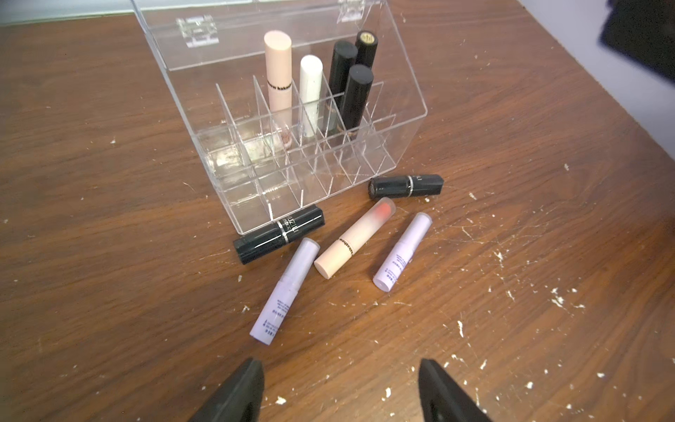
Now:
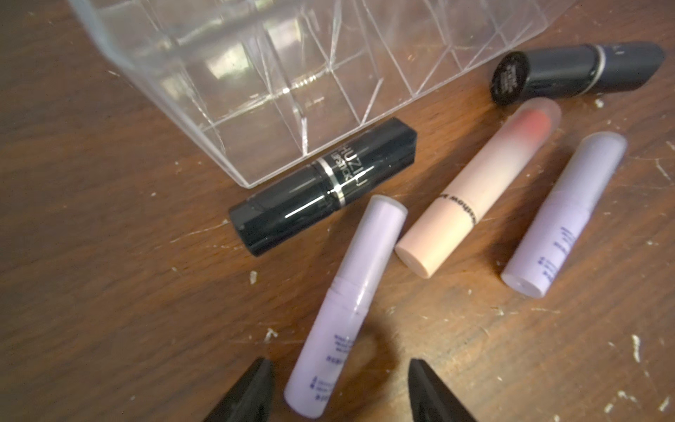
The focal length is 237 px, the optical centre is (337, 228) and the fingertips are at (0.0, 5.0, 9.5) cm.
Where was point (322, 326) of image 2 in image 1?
[272, 297]
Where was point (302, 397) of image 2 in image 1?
[258, 330]
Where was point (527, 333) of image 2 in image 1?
[392, 316]
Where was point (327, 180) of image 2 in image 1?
[279, 230]
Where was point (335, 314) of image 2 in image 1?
[279, 291]
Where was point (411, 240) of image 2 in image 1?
[321, 259]
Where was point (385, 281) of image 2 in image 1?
[309, 281]
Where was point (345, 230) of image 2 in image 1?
[289, 255]
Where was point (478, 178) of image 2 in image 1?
[353, 231]
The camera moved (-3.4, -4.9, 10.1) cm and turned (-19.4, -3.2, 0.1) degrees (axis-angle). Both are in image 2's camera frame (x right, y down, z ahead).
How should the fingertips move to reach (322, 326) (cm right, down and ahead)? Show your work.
Match in image 1: (272, 297)
Lens distortion: small
With the camera's turn undone = (272, 297) rotated by (19.4, 3.2, -0.1) degrees = (288, 215)
Disparity in y = 215 - 326 = -111 px
Pixels from centre = 215 - 228 = -13 px
Depth = (focal length * move down - pixels from centre * move ahead) / disparity = (237 * (-4.9) - (-13) * 10.1) / (-111) = (-1161.3 - (-131.3)) / (-111) = -1030 / (-111) = 9.3 cm
Right of the camera ~ -0.6 cm
Down from the camera ~ 3.5 cm
From the fingertips = (right, down, depth) - fingertips = (-0.6, 3.5, 9.3) - (0.0, 5.0, 9.5) = (-0.6, -1.5, -0.2) cm
Would the fingertips close on that exact spot? maybe
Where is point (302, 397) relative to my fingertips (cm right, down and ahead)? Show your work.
Match in image 1: (258, 330)
Lens distortion: small
With the camera's turn undone = (258, 330) rotated by (19.4, 3.2, -0.1) degrees = (278, 243)
Disparity in y = 243 - 397 = -154 px
Pixels from centre = 243 - 228 = 15 px
Depth = (focal length * move down - pixels from centre * move ahead) / disparity = (237 * (-4.9) - 15 * 10.1) / (-154) = (-1161.3 - 151.5) / (-154) = -1312.8 / (-154) = 8.5 cm
Right of the camera ~ -1.3 cm
Down from the camera ~ 5.7 cm
From the fingertips = (right, down, depth) - fingertips = (-1.3, 5.7, 8.5) - (0.0, 5.0, 9.5) = (-1.3, 0.7, -1.0) cm
Would the fingertips close on that exact spot? yes
